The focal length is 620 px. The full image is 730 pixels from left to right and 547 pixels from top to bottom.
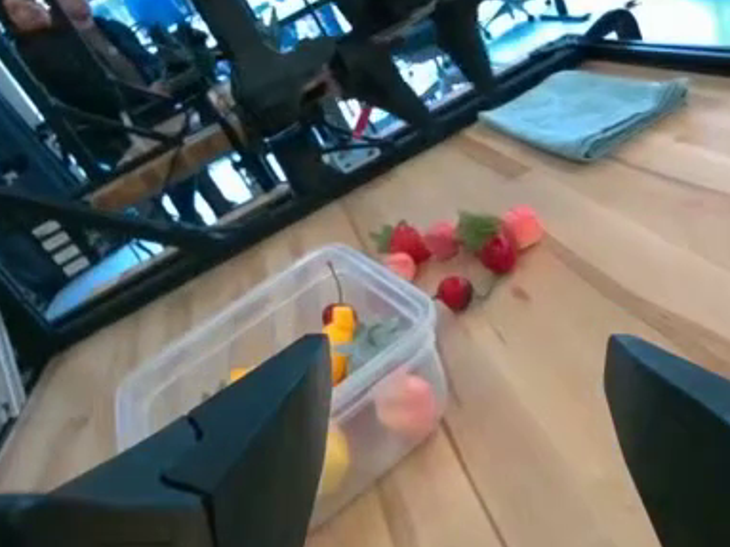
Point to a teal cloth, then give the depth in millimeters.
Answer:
(589, 109), 576 millimeters

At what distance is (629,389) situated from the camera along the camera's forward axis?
9.4 cm

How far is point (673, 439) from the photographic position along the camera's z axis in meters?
0.081

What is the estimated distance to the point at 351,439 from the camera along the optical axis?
30.7 centimetres

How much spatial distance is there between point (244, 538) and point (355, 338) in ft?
0.945

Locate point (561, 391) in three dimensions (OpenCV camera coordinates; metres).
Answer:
(0.100, 0.060, 0.310)

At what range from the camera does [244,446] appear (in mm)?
68

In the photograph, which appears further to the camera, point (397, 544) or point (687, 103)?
point (687, 103)

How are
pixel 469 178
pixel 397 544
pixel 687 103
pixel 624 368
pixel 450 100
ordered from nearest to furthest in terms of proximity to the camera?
1. pixel 624 368
2. pixel 397 544
3. pixel 687 103
4. pixel 469 178
5. pixel 450 100

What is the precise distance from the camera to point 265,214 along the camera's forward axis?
0.739 m

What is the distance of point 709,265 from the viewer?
1.083 feet

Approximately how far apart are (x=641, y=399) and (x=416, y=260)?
1.326ft

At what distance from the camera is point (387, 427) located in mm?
314

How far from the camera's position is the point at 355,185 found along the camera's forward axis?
73.7cm

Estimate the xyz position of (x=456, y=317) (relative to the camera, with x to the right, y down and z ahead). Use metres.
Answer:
(0.062, 0.029, 0.412)

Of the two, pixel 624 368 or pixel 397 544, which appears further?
pixel 397 544

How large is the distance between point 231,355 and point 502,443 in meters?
0.184

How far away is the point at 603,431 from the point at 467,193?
0.329 meters
